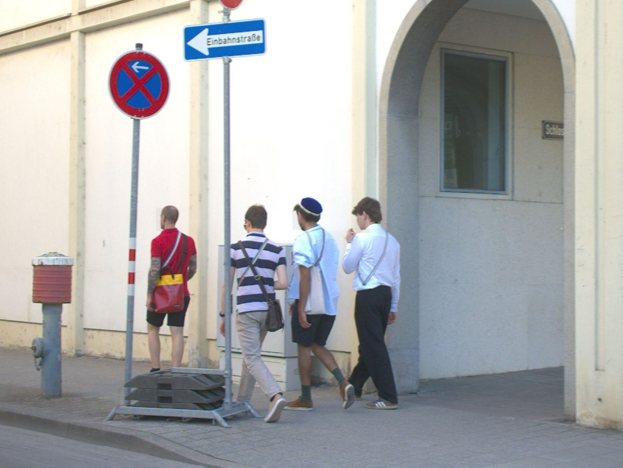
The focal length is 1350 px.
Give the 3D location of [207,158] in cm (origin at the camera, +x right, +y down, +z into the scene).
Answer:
(-114, -83, 1489)

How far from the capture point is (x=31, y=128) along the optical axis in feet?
61.0

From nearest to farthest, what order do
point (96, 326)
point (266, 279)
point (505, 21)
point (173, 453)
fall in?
1. point (173, 453)
2. point (266, 279)
3. point (505, 21)
4. point (96, 326)

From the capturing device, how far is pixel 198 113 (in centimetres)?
1516

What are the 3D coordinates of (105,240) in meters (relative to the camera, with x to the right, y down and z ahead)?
(-2.57, 0.08, 16.89)

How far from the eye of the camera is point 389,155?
499 inches

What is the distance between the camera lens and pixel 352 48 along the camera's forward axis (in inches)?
518

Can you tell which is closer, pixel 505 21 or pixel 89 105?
pixel 505 21

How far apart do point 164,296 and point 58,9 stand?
6.01 metres

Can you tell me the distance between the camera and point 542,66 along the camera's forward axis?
14514 mm

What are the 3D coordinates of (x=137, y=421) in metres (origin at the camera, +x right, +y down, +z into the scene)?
(-1.46, 1.56, 11.38)

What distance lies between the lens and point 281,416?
1119 centimetres

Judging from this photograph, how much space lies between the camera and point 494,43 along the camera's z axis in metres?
14.1

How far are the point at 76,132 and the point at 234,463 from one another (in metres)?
8.58

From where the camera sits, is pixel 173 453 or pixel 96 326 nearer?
pixel 173 453

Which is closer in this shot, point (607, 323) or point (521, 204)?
point (607, 323)

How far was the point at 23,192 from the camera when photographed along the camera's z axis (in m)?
18.8

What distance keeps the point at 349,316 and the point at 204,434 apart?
1698mm

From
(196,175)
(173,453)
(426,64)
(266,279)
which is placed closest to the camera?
(173,453)

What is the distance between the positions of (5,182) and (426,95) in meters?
8.43

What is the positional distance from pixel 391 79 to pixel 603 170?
2.84 m

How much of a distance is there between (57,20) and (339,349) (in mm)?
8215

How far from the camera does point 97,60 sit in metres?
17.1
